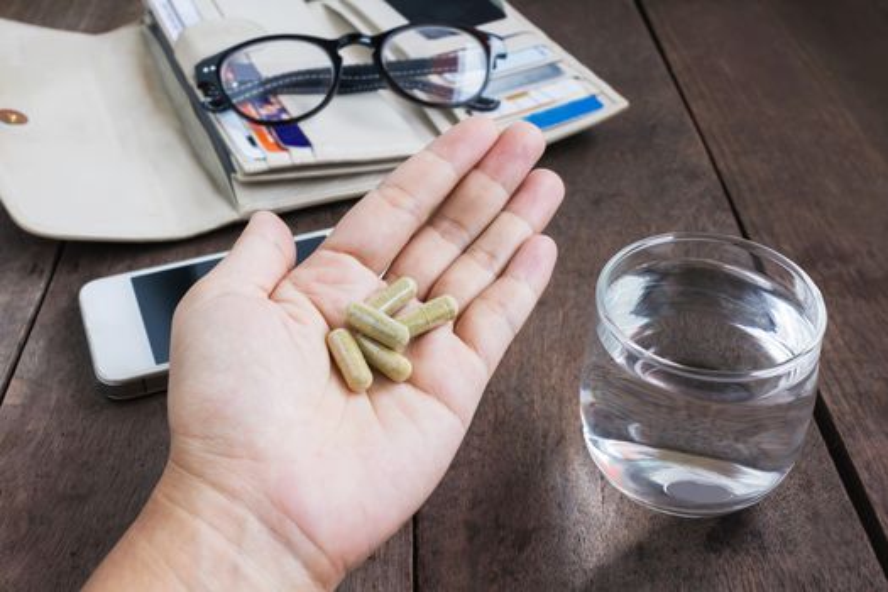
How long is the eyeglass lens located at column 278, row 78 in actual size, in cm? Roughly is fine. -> Maybe 5 centimetres.
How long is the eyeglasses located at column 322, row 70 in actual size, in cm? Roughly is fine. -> Maybe 14 centimetres.
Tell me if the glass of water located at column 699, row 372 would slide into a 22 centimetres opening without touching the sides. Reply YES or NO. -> YES
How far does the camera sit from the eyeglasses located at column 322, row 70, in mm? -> Around 656 millimetres.
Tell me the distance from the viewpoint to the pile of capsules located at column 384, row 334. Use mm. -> The camera is 499 millimetres from the pile of capsules located at column 384, row 334.
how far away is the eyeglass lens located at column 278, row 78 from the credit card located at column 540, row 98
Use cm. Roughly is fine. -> They're about 12 centimetres apart.
